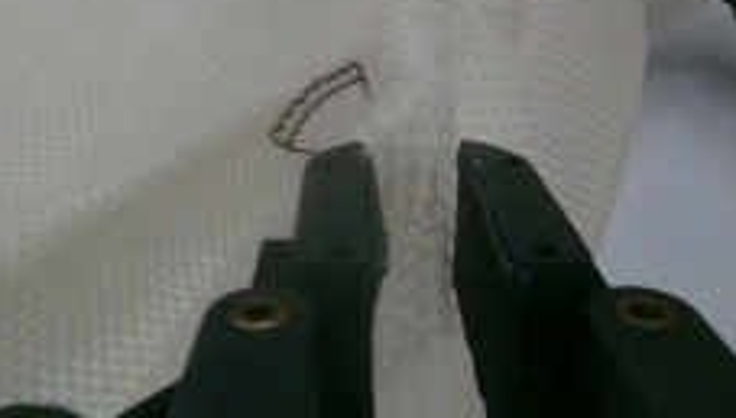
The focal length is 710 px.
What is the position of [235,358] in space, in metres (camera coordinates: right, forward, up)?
(-0.012, 0.066, -0.014)

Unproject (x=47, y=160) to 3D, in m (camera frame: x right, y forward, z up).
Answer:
(-0.094, 0.202, 0.014)

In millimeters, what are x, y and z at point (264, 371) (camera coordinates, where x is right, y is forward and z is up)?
(-9, 64, -14)

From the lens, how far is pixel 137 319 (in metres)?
0.184

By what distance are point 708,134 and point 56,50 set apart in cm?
28.4

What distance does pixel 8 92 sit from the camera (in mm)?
215

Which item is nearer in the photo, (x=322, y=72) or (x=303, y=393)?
(x=303, y=393)

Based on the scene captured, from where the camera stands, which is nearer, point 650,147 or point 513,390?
point 513,390

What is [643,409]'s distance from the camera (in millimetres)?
59

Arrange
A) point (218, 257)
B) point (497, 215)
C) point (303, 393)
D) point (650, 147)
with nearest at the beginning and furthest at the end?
1. point (303, 393)
2. point (497, 215)
3. point (218, 257)
4. point (650, 147)

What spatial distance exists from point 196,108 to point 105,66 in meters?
0.035

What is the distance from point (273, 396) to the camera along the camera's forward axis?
61mm

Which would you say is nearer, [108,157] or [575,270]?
[575,270]

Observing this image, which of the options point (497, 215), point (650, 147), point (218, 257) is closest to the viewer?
point (497, 215)

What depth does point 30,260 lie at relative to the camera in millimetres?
176

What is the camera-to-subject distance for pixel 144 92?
23.1 cm

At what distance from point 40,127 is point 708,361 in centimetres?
19.9

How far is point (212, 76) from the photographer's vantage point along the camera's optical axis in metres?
0.245

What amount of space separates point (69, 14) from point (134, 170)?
79 millimetres

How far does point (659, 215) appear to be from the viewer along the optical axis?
280mm

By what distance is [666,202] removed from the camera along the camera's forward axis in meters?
0.287

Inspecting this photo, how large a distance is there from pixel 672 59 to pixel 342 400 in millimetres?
348
